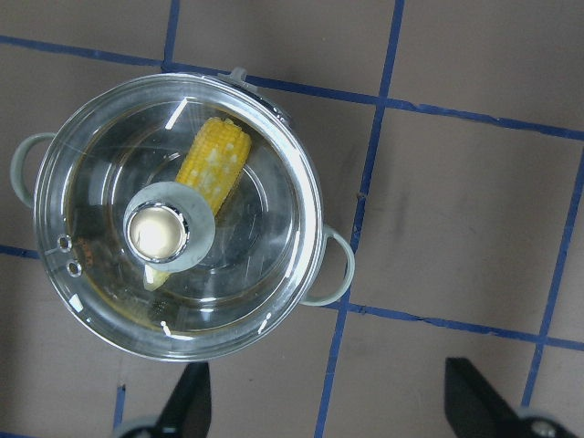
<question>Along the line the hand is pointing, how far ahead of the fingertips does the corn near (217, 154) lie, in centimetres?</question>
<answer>Only counting the approach direction, the corn near (217, 154) is forward of the fingertip plane by 23.7 centimetres.</answer>
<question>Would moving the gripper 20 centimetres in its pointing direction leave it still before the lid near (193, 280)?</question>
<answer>yes</answer>
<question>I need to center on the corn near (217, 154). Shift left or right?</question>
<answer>In this image, the corn near (217, 154) sits on the gripper's left.</answer>
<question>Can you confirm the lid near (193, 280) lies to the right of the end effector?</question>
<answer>no</answer>
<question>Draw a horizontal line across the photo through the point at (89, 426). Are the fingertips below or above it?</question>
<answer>The fingertips appear above the point at (89, 426) in the photo.</answer>
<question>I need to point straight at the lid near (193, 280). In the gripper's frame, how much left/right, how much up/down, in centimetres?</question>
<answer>Aligning the claw with the lid near (193, 280) in the tool frame takes 11.8 centimetres left and 3.8 centimetres down.</answer>
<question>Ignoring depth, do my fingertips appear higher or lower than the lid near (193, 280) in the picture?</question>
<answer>In the picture, the fingertips appear lower than the lid near (193, 280).</answer>
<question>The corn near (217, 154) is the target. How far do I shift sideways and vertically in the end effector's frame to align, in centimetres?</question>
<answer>The in-plane displacement from the gripper axis to the corn near (217, 154) amounts to 8.2 centimetres left and 9.1 centimetres up.</answer>
